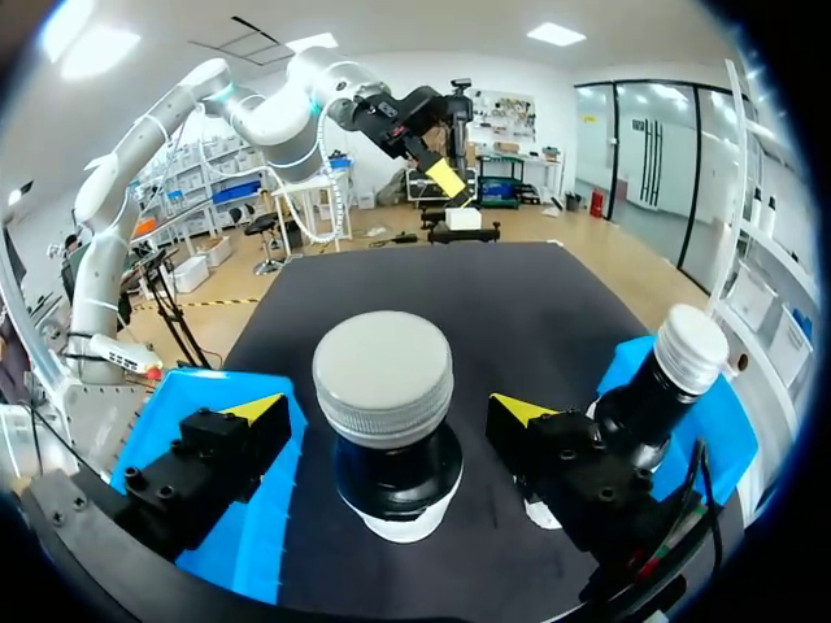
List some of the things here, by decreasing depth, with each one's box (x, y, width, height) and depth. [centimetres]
white box: [357, 192, 18, 17], 383.1 cm
blue plastic bin: [212, 180, 49, 24], 334.0 cm
red fire extinguisher: [589, 189, 15, 29], 326.3 cm
white box: [200, 236, 32, 31], 258.6 cm
white box: [445, 208, 37, 23], 235.2 cm
black stool: [244, 214, 39, 61], 216.9 cm
white storage bin: [174, 256, 35, 37], 211.2 cm

